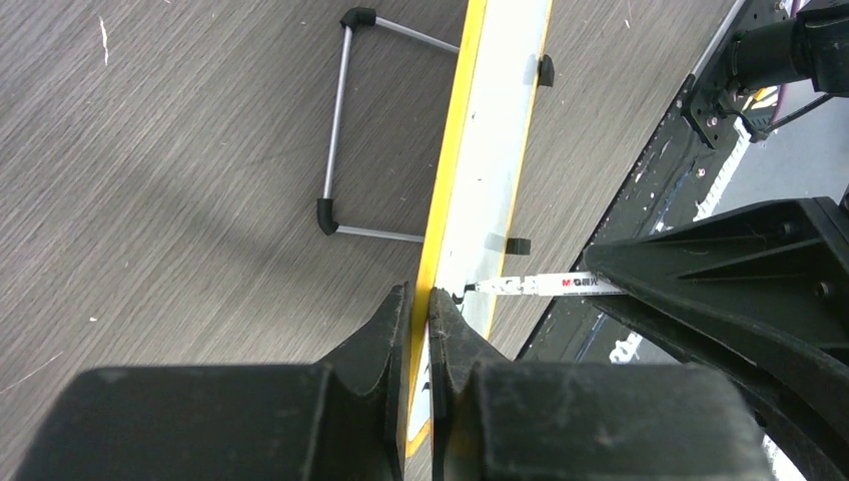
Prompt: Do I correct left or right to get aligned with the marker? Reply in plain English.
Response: Right, as far as I can tell.

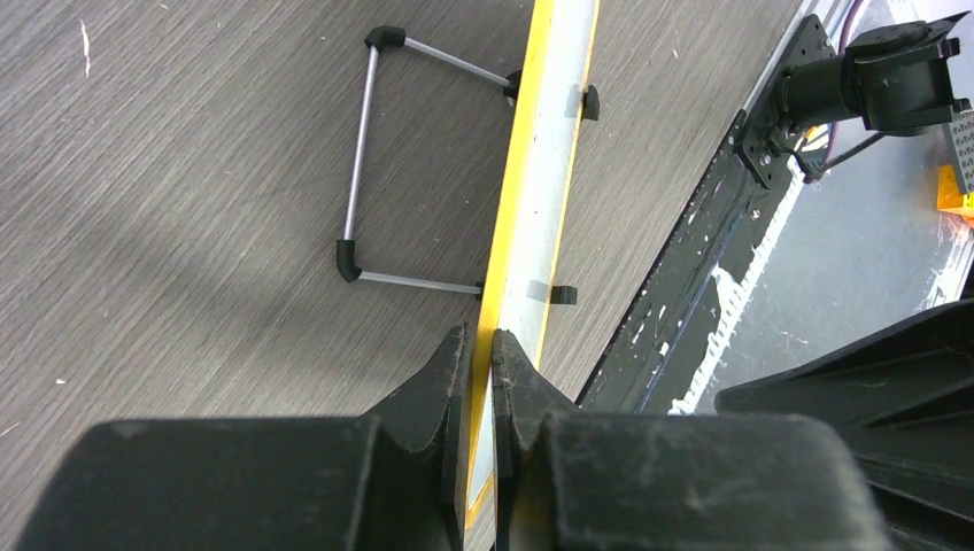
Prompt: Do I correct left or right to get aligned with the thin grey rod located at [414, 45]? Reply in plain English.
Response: Left, as far as I can tell.

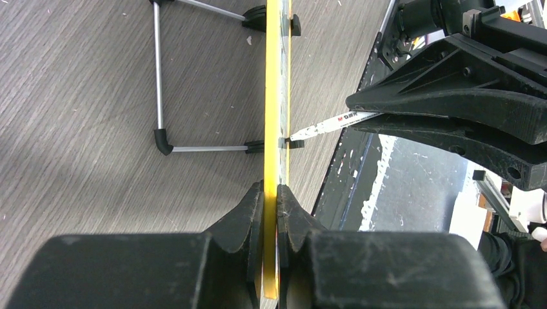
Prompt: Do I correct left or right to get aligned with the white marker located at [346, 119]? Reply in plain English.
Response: Right, as far as I can tell.

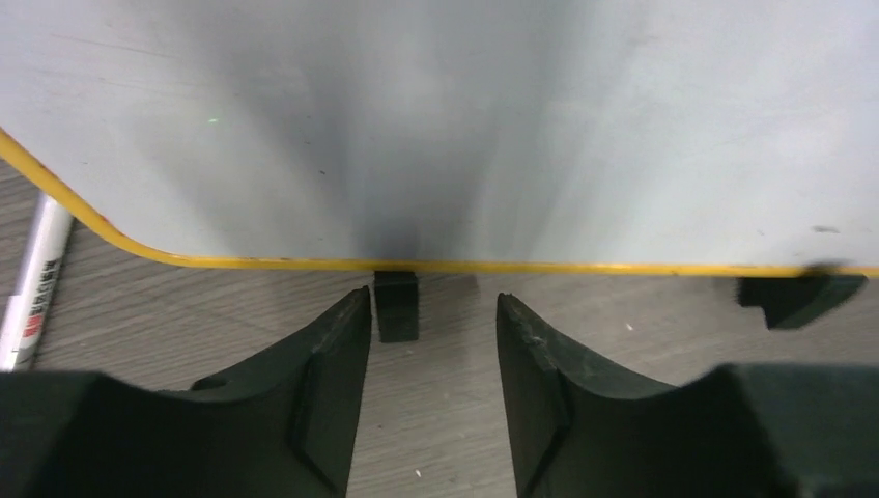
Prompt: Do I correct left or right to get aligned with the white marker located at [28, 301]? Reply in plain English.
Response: Left, as far as I can tell.

